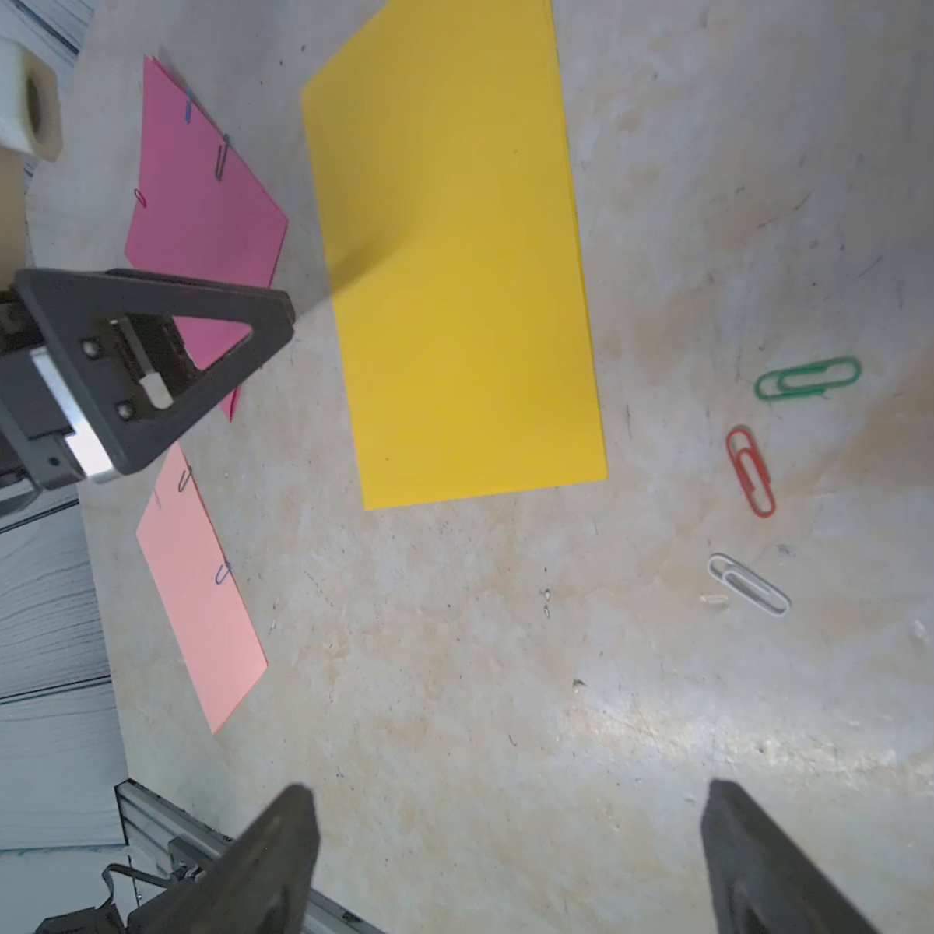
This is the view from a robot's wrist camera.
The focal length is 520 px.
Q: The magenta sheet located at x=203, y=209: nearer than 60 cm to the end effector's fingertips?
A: yes
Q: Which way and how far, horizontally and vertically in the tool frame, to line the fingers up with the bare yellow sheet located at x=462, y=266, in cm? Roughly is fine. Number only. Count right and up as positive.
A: (-2, 7)
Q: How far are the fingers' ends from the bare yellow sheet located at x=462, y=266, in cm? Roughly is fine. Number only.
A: 20
